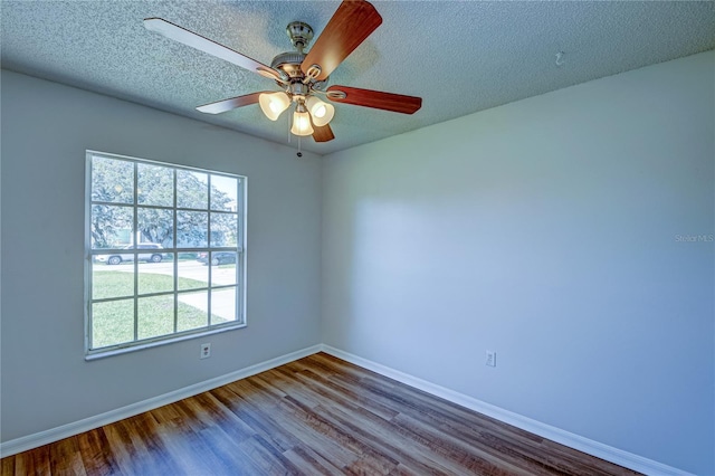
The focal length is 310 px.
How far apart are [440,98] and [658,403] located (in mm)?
2409

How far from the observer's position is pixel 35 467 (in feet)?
6.04

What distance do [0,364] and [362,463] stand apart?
2359 millimetres

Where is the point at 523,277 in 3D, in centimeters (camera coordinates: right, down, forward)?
(127, 30, 234)

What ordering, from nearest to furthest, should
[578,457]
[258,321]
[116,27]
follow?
[116,27], [578,457], [258,321]

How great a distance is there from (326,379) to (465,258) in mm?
1793

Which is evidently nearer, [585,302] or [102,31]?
[102,31]

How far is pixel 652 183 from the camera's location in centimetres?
187

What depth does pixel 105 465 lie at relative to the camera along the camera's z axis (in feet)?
6.15

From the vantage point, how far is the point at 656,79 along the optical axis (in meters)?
1.86

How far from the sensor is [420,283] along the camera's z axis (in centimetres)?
293

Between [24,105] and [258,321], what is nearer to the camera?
[24,105]

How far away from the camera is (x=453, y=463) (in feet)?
6.38

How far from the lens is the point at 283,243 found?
11.4 ft

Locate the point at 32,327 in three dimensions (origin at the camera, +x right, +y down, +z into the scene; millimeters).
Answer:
(-2151, 596, 2031)

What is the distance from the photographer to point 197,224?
287 centimetres

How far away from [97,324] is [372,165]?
109 inches

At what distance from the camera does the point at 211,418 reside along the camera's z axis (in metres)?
2.38

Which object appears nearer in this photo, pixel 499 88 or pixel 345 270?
pixel 499 88

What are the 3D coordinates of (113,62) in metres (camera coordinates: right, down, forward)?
(-1.49, -1.07, 1.87)

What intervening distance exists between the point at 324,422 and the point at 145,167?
8.24 ft

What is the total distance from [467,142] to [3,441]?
3.86m

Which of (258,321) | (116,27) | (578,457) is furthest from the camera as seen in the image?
(258,321)
